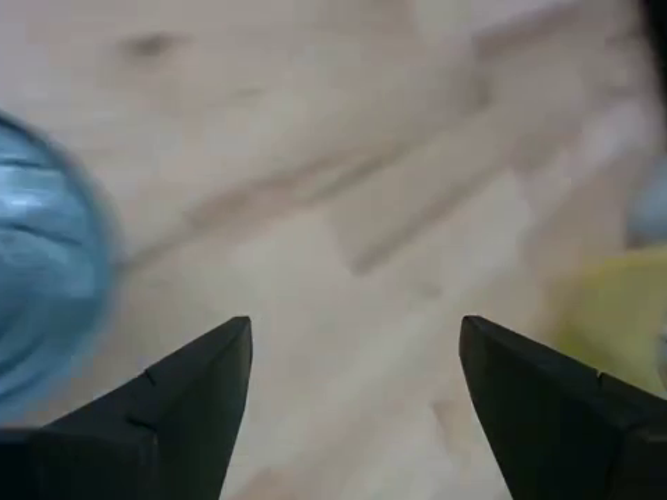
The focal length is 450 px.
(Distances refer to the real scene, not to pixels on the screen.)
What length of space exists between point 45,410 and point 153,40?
138 millimetres

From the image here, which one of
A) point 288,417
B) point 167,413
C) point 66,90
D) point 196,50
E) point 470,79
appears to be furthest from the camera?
point 470,79

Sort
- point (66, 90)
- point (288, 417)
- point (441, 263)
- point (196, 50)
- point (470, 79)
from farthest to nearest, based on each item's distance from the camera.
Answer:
point (470, 79) > point (441, 263) > point (288, 417) > point (196, 50) > point (66, 90)

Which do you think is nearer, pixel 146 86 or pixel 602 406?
pixel 602 406

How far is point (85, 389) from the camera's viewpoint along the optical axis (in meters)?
0.152

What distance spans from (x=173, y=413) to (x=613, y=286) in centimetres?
36.6

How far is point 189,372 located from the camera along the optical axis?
0.073 meters

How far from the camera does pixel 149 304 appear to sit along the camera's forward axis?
0.544 ft

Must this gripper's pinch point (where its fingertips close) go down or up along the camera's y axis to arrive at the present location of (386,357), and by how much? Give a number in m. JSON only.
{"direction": "down", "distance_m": 0.036}

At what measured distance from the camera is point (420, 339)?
251mm

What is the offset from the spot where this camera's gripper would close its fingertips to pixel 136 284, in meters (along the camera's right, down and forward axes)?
(-0.079, -0.008, 0.054)

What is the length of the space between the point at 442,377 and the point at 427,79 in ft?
0.562

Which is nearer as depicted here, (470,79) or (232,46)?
(232,46)

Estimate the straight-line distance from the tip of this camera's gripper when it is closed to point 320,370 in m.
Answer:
0.108

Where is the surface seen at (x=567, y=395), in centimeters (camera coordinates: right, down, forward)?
(3.5, 2.2, 6.8)

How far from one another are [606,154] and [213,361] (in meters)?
0.416

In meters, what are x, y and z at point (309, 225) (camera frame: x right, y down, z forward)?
(-0.011, -0.011, 0.209)

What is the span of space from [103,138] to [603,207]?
0.385 meters

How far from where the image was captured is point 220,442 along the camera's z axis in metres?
0.081

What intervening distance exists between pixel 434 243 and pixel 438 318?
4.3 cm

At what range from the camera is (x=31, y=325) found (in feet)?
0.370

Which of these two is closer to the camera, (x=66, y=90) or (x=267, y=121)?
(x=66, y=90)

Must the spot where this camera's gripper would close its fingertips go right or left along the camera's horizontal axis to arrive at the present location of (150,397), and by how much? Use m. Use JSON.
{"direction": "left", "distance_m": 0.033}

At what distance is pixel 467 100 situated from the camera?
281 millimetres

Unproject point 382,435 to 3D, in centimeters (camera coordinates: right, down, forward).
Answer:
(2.5, 9.6, 23.3)

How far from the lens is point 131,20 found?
6.48 inches

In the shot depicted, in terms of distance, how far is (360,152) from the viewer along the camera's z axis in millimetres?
229
